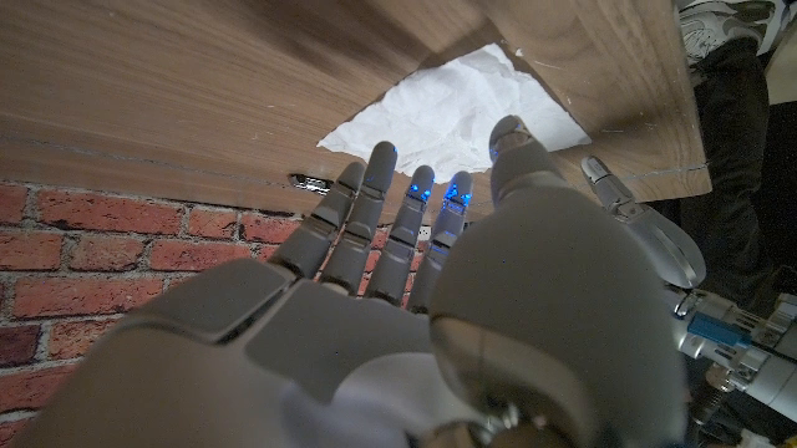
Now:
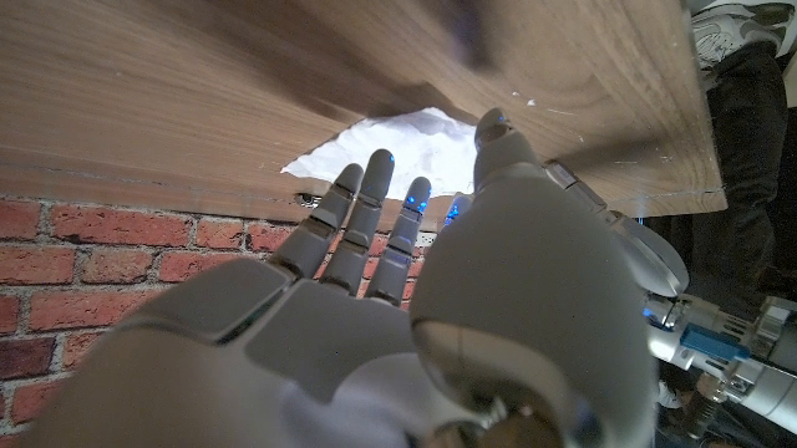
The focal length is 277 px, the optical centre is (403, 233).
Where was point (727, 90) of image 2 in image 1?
[712, 85]
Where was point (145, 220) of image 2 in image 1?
[135, 208]
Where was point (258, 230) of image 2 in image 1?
[251, 220]
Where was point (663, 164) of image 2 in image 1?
[648, 133]
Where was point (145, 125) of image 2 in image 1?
[137, 82]
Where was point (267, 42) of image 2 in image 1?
out of view
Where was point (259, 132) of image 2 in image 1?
[253, 92]
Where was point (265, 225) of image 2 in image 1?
[259, 215]
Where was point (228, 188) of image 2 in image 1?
[221, 167]
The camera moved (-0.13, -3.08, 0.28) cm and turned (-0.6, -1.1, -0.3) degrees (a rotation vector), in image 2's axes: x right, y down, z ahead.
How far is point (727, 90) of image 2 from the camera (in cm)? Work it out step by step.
Same point in image 1: (712, 85)
Lens distortion: small, but non-square pixels can throw off triangulation
Estimated depth ~ 82.5 cm
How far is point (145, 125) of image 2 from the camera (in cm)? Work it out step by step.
Same point in image 1: (137, 82)
Lens distortion: small, but non-square pixels can throw off triangulation
Estimated depth ~ 19.4 cm
